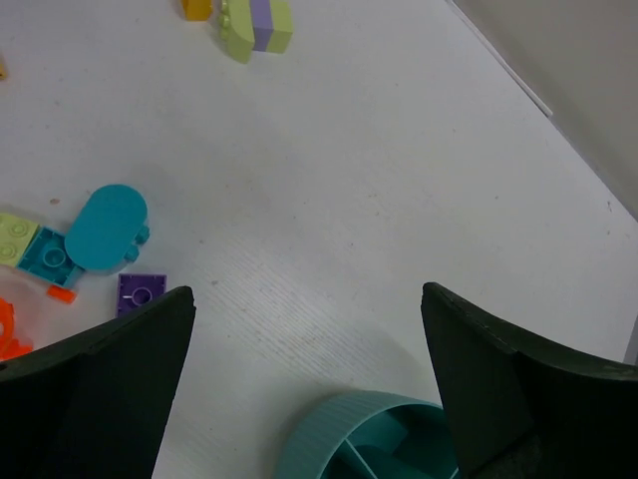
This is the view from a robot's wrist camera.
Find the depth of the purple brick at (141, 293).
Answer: 0.275 m
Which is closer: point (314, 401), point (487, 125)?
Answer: point (314, 401)
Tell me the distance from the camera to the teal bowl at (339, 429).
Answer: 0.246 m
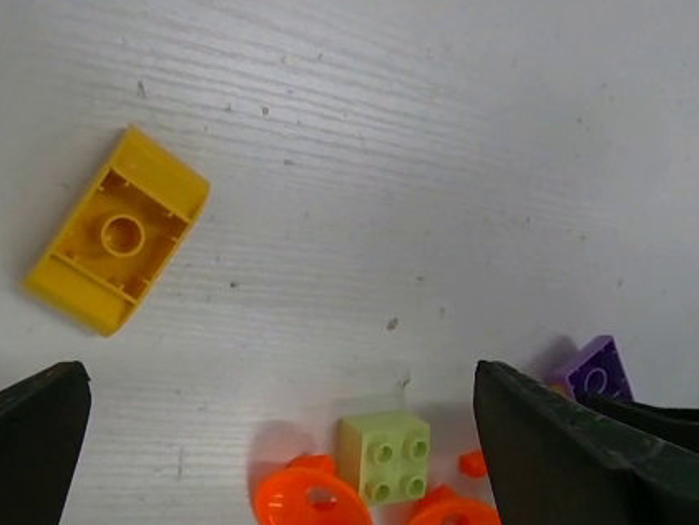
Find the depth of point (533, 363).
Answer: 0.306 m
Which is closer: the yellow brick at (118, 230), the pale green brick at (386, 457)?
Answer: the yellow brick
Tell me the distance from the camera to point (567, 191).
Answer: 0.302 m
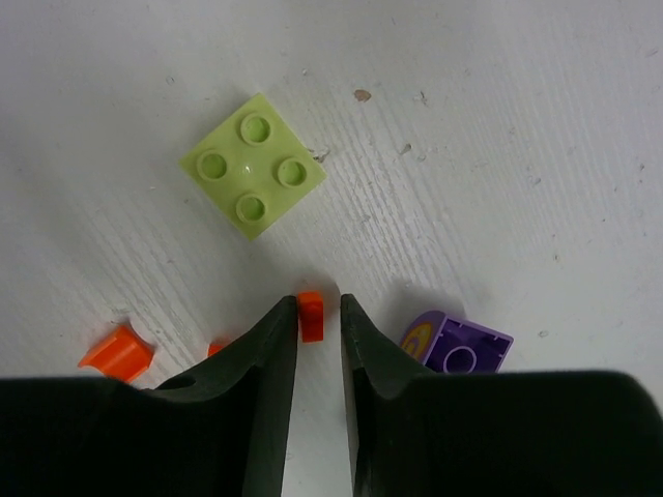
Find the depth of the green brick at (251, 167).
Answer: 0.119 m
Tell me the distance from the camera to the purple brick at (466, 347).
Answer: 0.147 m
